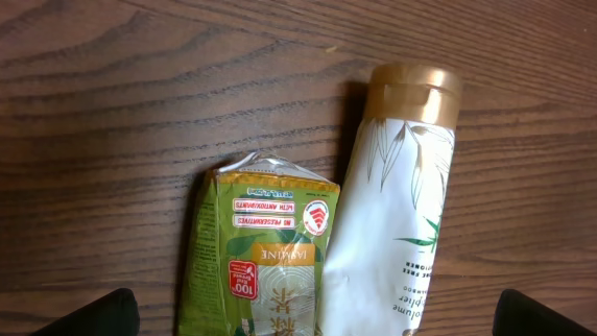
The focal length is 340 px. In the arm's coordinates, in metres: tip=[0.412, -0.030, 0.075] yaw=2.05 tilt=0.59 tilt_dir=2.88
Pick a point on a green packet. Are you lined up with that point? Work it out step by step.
Green packet: pixel (268, 202)
Spot straight below the gripper: (266, 273)
Gap right in the picture ≈ 0.002 m
Gap up in the picture ≈ 0.027 m
Picture right, in the arm's axes = (cos(yaw), sin(yaw)) = (cos(2.05), sin(2.05)) = (-0.461, 0.887)
Picture up, in the arm's axes = (-sin(yaw), cos(yaw)) = (-0.887, -0.461)
Move = gap right × picture right + gap up × picture up = 0.002 × (-0.461, 0.887) + 0.027 × (-0.887, -0.461) = (-0.025, -0.011) m
Goal = tip + move = (0.412, -0.030) + (-0.025, -0.011) = (0.387, -0.041) m
Distance to move = √((-0.025)² + (-0.011)²) = 0.027 m
Lined up (within 0.02 m)? 0.027 ≥ 0.02, so no
